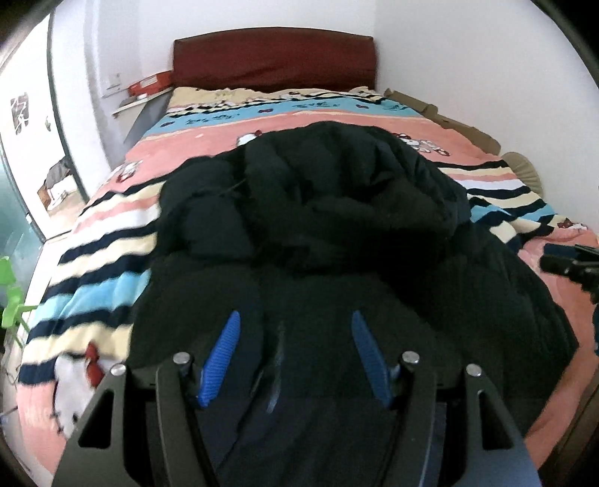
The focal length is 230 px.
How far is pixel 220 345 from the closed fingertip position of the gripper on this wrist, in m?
0.055

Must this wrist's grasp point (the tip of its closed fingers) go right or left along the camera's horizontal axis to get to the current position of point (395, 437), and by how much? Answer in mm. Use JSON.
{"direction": "right", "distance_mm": 26}

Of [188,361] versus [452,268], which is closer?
[188,361]

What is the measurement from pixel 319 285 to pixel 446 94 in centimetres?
133.8

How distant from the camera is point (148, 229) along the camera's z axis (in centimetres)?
32.7

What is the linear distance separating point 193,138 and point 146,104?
28.99 inches

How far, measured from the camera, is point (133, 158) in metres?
0.611

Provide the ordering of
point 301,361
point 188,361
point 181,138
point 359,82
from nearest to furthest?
1. point 188,361
2. point 301,361
3. point 181,138
4. point 359,82

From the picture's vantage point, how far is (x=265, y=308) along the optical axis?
7.44 inches

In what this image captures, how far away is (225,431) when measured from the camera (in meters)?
0.109

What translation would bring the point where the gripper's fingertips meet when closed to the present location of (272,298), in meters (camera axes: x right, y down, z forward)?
(-0.020, 0.005, 0.066)

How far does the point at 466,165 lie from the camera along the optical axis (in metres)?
0.616

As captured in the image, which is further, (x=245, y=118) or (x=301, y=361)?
(x=245, y=118)

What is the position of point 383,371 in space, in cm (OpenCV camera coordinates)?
(3.0, 4.1, 6.7)

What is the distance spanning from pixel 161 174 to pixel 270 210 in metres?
0.390

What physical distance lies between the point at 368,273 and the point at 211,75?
5.252 ft

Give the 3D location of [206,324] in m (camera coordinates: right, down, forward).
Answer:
(-0.074, 0.060, 0.174)

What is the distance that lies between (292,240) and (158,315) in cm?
14.7

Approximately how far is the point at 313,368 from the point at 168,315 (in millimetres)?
135

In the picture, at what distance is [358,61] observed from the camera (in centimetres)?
122.0

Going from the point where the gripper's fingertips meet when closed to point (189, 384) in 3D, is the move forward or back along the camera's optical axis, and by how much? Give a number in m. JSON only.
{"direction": "back", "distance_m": 0.069}

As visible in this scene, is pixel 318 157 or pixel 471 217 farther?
pixel 471 217

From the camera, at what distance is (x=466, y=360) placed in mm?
133

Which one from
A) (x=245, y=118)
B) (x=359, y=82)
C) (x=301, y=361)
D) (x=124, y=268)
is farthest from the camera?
(x=359, y=82)

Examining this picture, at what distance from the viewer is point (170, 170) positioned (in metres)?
0.463

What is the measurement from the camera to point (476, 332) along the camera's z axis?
15.0cm

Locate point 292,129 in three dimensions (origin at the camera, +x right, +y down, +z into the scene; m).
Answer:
(-0.006, -0.172, 0.289)
